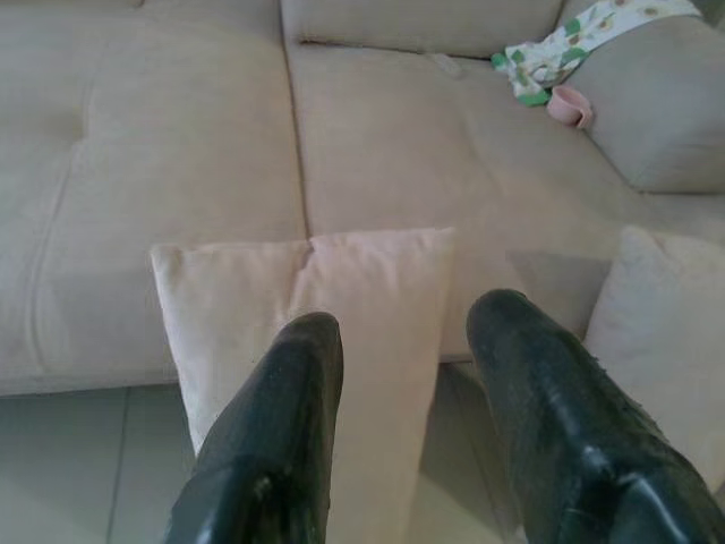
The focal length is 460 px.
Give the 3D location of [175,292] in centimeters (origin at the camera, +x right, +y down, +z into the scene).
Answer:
(-16.6, 1.7, 40.3)

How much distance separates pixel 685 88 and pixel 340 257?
2.498 feet

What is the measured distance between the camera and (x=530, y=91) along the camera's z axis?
2.982ft

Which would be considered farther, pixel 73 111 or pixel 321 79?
pixel 321 79

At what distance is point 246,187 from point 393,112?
337mm

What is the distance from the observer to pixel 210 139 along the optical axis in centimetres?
67.5

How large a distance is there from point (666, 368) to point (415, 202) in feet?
1.27

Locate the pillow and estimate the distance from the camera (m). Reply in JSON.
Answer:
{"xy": [329, 294], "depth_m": 0.433}

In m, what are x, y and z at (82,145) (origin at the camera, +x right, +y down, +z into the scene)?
(-0.377, -0.171, 0.611)

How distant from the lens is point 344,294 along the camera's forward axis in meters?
0.44

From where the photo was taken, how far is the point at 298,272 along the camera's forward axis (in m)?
0.44

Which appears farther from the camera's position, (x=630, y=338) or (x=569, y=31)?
(x=569, y=31)

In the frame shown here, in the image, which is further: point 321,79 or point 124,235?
point 321,79

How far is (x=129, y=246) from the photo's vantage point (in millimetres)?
526

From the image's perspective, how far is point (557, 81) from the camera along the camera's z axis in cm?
93.9

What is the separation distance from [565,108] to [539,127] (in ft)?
0.21

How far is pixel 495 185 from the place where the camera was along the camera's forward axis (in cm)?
76.8

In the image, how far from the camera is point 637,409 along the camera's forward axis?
64 mm
